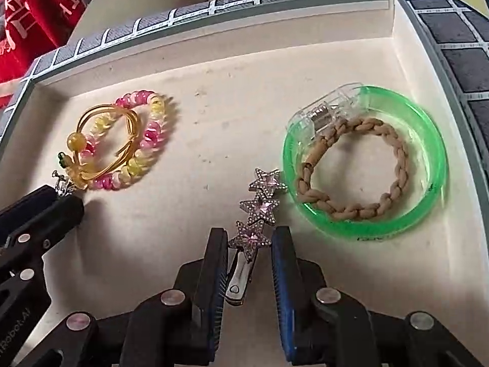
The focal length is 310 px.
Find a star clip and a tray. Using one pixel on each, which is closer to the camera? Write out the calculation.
Star clip: pixel (259, 210), depth ≈ 13.6 cm
Tray: pixel (234, 73), depth ≈ 19.0 cm
Comparison: 13.6 < 19.0
Closer: star clip
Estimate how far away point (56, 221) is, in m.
0.143
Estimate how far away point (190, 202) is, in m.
0.153
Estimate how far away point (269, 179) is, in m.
0.145
